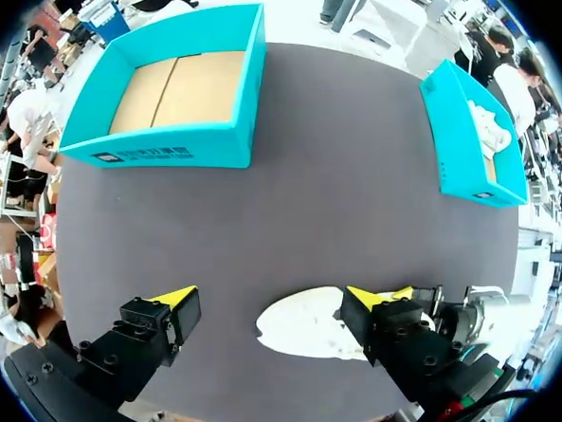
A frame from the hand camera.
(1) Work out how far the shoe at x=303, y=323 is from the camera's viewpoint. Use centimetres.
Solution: around 26.0 centimetres
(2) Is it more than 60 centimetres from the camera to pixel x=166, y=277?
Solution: no
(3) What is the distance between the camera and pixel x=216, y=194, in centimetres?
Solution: around 32.2 centimetres
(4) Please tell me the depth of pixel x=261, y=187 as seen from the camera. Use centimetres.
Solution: around 32.6 centimetres
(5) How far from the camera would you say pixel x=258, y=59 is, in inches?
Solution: around 10.4 inches
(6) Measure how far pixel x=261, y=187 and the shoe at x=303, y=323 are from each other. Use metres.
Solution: around 0.225 metres
